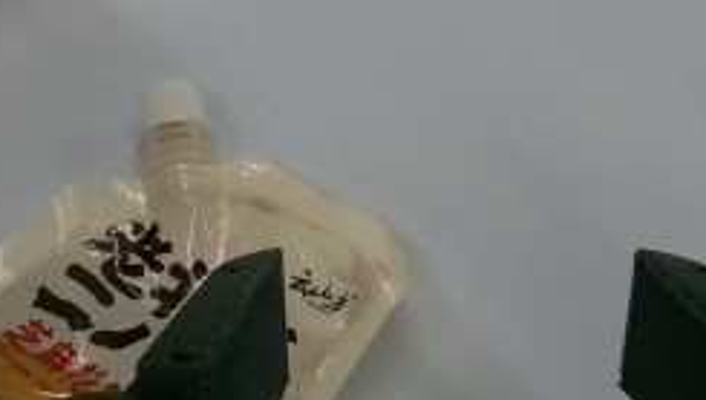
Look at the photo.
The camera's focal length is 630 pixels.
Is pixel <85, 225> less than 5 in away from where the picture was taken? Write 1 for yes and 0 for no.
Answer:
0
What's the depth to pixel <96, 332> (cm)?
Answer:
about 14.6 cm
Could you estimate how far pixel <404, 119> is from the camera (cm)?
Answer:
about 20.0 cm
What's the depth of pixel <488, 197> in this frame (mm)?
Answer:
about 183 mm
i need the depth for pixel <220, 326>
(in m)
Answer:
about 0.077 m
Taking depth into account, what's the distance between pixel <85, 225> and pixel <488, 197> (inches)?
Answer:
about 4.4 in
